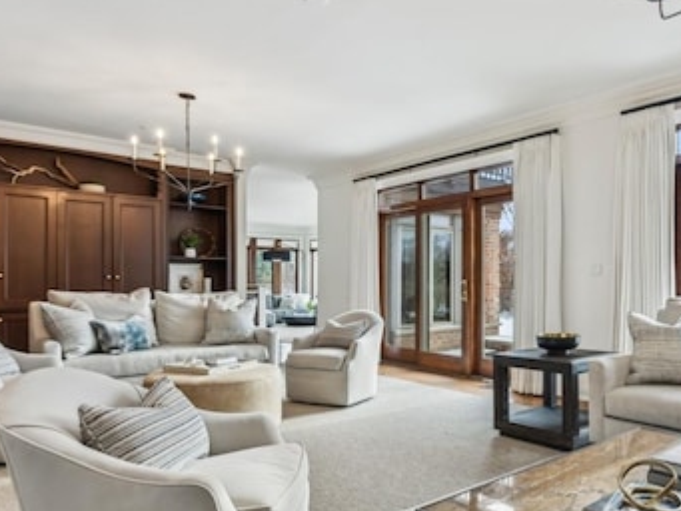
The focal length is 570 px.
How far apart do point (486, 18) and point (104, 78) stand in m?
2.92

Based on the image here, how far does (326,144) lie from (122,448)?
5.11 m

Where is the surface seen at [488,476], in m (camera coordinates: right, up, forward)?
(0.80, -1.20, 2.97)

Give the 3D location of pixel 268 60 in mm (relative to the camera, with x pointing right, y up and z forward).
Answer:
(-446, 1316, 4119)

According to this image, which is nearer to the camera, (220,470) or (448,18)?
(220,470)

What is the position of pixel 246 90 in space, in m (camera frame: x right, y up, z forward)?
(-0.69, 1.29, 4.80)

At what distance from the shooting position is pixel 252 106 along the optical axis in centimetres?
523

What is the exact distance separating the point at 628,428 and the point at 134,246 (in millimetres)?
5542

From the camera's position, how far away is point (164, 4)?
11.2ft

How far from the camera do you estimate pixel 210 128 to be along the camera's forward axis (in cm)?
604

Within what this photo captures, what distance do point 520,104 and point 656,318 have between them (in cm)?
218

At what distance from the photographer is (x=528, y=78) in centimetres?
415

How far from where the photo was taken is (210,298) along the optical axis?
5.99 metres

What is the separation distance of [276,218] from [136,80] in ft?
29.6

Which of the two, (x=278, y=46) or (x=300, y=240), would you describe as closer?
(x=278, y=46)

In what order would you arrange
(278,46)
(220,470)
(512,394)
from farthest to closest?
(512,394)
(278,46)
(220,470)

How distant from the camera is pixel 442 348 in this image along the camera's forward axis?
6587 mm

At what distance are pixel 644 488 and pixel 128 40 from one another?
12.5 feet

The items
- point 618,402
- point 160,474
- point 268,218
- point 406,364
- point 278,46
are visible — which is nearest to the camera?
point 160,474

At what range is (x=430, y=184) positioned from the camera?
670 cm

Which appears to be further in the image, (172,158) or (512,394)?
(172,158)

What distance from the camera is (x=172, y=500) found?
141 cm

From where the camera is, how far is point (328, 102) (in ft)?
16.4
